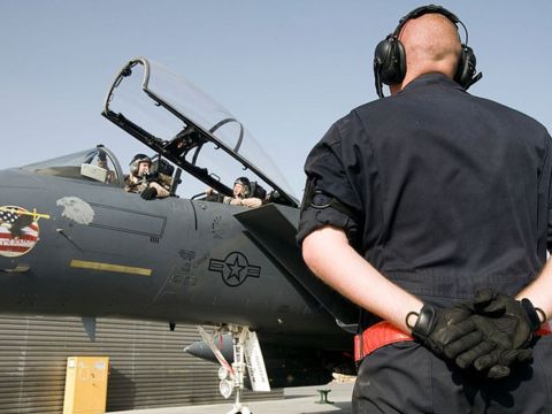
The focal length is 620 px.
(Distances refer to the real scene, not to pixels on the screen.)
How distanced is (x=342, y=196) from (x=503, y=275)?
0.48 meters

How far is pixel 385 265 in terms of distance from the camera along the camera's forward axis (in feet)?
5.54

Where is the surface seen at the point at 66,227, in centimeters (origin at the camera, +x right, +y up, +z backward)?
(-195, -19, -586)

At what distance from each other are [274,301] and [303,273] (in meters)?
0.49

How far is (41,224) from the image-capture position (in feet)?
18.8

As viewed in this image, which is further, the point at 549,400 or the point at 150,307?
the point at 150,307

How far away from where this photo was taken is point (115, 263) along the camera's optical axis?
6.13 m

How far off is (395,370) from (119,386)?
16441 mm

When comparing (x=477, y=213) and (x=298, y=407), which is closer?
(x=477, y=213)

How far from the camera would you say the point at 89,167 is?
6.61m

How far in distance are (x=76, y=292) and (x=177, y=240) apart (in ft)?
3.70

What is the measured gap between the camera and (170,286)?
6515 millimetres

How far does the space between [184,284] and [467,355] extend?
5.43 meters

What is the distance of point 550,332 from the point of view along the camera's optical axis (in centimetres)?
165

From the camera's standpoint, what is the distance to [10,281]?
18.4 ft

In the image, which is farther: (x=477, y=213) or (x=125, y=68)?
(x=125, y=68)

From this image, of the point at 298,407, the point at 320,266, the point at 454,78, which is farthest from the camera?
the point at 298,407

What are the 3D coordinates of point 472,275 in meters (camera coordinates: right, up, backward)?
(0.51, -0.18, -1.60)

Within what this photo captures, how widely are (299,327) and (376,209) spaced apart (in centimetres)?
625

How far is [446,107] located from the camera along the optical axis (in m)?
1.79

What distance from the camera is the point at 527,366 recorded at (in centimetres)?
151

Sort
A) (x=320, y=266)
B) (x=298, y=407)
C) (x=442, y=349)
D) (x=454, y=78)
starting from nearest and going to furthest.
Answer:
(x=442, y=349) < (x=320, y=266) < (x=454, y=78) < (x=298, y=407)

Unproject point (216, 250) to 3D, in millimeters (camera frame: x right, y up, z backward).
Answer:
(-647, -473, -6811)
